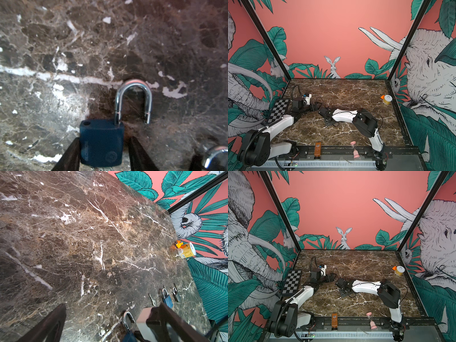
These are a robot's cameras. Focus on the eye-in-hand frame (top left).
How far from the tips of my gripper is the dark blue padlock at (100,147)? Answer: It's 14 millimeters.
